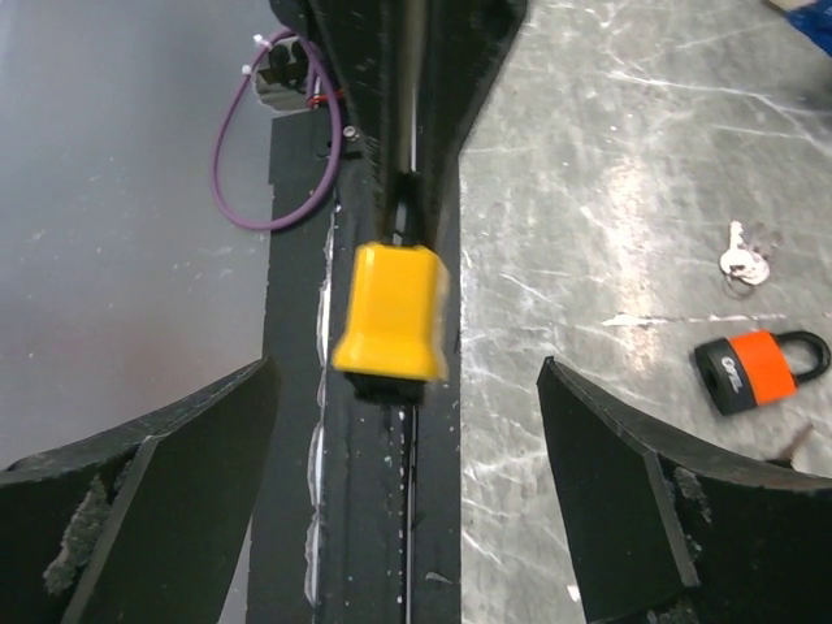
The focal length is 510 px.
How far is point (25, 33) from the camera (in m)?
0.572
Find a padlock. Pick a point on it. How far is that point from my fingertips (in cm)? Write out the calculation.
Where the fingertips would meet: at (407, 373), depth ≈ 14.9 cm
Padlock: at (746, 373), depth ≈ 30.2 cm
Ahead = object depth − fingertip depth = 30.2 − 14.9 = 15.3 cm
Right of the fingertips ≈ 19.7 cm
Down from the fingertips ≈ 2.0 cm
Straight-line distance = √(ahead² + right² + down²) = √(15.3² + 19.7² + 2.0²) = 25.0 cm
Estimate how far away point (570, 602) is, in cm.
31.7
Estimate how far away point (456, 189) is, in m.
0.402
